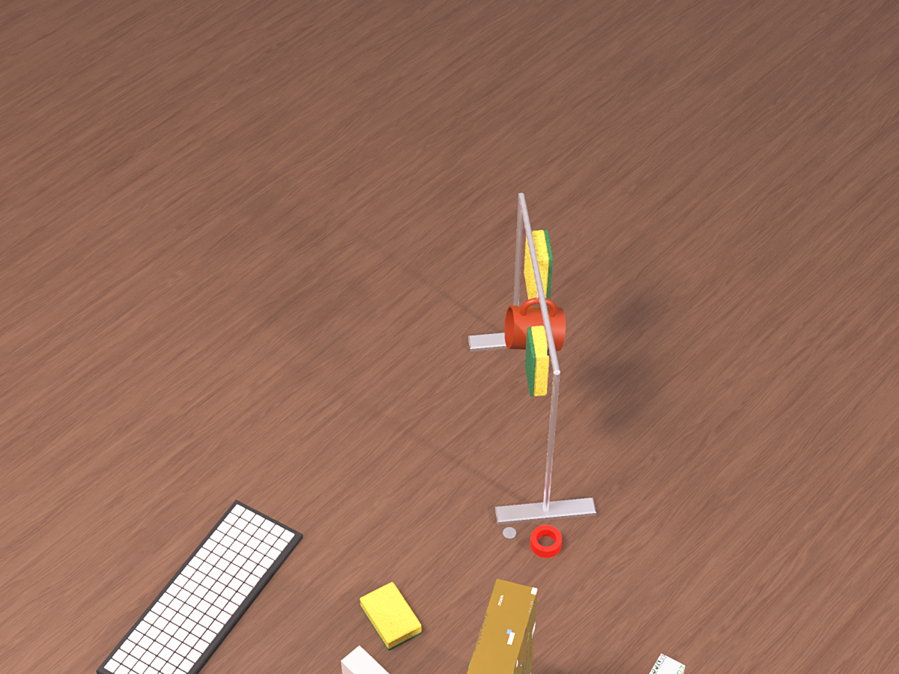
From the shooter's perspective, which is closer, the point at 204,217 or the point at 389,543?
the point at 389,543

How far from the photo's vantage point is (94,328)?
2.83m

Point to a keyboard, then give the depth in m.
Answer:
[205, 596], 2.462 m

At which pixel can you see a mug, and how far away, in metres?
(531, 319), 2.470 metres

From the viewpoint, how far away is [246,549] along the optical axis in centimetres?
251.6

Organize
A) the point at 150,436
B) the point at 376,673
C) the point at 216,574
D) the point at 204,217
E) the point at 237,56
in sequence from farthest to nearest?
the point at 237,56 > the point at 204,217 > the point at 150,436 > the point at 216,574 > the point at 376,673

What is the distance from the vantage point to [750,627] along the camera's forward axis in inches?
96.27

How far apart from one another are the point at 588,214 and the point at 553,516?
27.28 inches

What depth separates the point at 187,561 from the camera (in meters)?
2.51

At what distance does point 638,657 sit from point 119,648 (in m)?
0.78

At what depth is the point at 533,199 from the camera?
3.04m

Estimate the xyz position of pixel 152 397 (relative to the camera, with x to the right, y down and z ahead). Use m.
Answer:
(-0.508, 0.103, 2.733)

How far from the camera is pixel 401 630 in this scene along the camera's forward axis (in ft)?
7.92

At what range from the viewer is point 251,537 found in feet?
8.31

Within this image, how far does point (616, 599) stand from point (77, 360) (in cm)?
102.6

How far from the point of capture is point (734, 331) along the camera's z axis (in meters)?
2.83

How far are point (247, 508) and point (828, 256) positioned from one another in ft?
3.83

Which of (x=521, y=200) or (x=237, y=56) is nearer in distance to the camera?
(x=521, y=200)

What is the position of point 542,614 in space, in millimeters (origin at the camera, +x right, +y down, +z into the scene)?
(142, 427, 2460)
